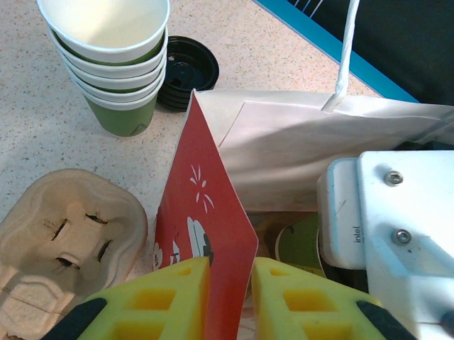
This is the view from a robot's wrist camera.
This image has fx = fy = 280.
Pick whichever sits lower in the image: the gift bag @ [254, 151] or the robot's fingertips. the robot's fingertips
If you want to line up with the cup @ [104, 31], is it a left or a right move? left
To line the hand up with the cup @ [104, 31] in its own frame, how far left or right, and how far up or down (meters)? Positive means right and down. (-0.09, -0.07)
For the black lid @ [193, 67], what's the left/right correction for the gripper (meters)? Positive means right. -0.05
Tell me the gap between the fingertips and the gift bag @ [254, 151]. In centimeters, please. 7
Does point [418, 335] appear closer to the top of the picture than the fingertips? no
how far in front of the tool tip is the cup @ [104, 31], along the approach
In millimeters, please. 149
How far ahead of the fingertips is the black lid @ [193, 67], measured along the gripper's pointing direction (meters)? 0.32
